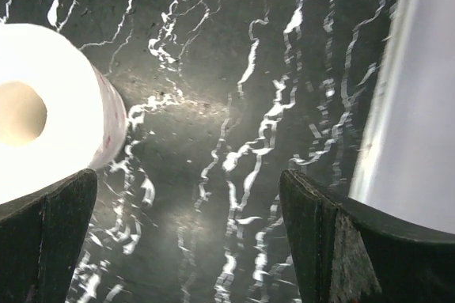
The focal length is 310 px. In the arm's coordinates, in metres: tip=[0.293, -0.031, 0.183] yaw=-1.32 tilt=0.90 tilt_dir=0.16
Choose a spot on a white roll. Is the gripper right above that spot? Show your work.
White roll: pixel (38, 117)
Going straight down, the gripper lands at: (172, 159)
Offset right in the image ≈ -0.100 m
Offset up in the image ≈ 0.034 m
Image right, in the arm's axes = (cos(yaw), sin(yaw)) = (cos(-1.32), sin(-1.32)) = (0.248, -0.969)
Image up, in the arm's axes = (-sin(yaw), cos(yaw)) = (0.969, 0.248)
Move = offset right × image right + offset up × image up = -0.100 × (0.248, -0.969) + 0.034 × (0.969, 0.248) = (0.008, 0.105) m
Target = tip + move = (0.293, -0.031) + (0.008, 0.105) = (0.301, 0.074) m
Length of the move = √(0.008² + 0.105²) = 0.105 m
Lined up (within 0.02 m)? 0.105 ≥ 0.02, so no
